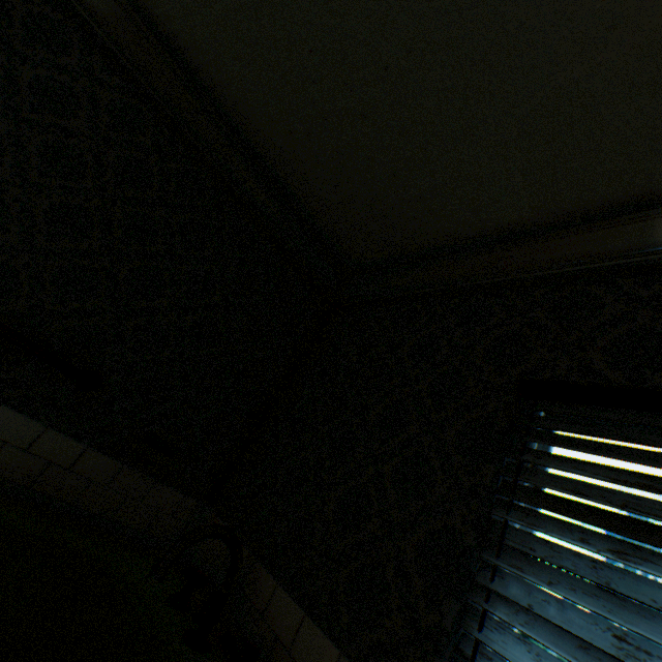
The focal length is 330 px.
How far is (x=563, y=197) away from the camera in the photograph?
1.58 meters

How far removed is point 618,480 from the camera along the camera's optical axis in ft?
3.39

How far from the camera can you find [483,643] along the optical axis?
1009mm

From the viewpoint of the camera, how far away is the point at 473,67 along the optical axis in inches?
53.6

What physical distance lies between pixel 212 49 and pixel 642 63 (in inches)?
78.2

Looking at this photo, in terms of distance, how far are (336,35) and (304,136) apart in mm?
553

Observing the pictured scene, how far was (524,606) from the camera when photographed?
3.19ft

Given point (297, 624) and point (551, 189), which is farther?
point (551, 189)

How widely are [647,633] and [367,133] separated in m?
2.14

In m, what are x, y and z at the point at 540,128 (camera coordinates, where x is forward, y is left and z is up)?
(1.41, -0.89, 0.86)

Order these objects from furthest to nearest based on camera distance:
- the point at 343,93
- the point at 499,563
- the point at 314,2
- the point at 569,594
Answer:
1. the point at 343,93
2. the point at 314,2
3. the point at 499,563
4. the point at 569,594

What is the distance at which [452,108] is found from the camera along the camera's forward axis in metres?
1.51

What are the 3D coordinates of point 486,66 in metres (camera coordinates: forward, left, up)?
(1.34, -0.63, 1.07)

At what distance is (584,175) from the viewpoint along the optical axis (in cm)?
147

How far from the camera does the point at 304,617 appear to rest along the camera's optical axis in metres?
1.32

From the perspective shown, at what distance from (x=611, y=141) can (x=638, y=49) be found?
302 mm

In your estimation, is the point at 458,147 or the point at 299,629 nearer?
the point at 299,629

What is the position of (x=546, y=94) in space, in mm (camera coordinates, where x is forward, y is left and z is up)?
(1317, -858, 941)

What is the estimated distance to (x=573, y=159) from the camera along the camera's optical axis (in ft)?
4.73

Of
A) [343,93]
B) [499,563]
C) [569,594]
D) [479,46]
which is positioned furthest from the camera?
[343,93]

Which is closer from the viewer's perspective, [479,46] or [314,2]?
[479,46]

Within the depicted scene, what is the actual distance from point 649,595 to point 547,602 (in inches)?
9.6

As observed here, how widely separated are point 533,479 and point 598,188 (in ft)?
4.25
